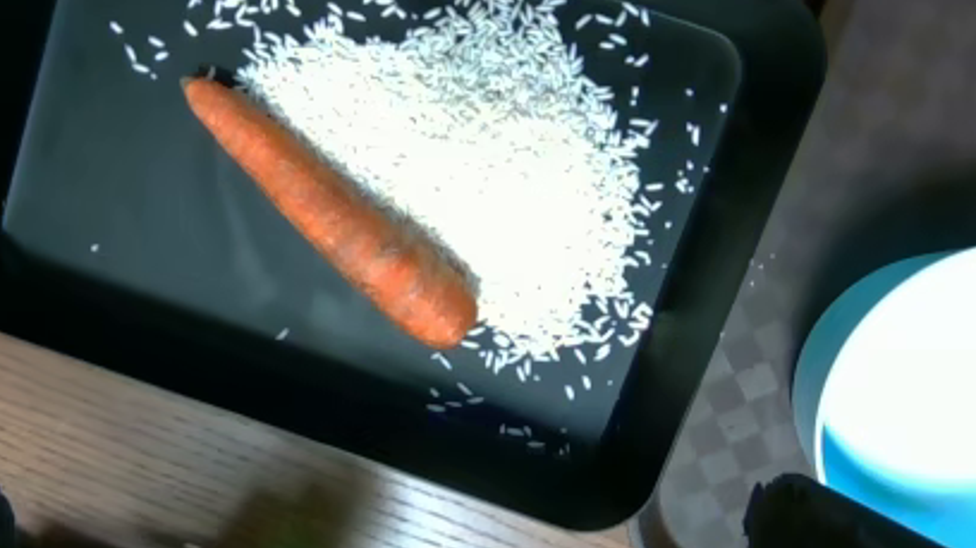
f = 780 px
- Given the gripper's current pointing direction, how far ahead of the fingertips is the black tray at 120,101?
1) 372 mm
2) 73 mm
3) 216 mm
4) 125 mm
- 3
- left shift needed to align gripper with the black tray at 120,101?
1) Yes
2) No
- 1
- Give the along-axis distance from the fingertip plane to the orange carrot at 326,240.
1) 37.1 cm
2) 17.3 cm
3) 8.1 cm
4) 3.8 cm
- 2
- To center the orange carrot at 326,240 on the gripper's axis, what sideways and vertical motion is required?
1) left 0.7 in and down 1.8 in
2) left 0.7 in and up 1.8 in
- 1
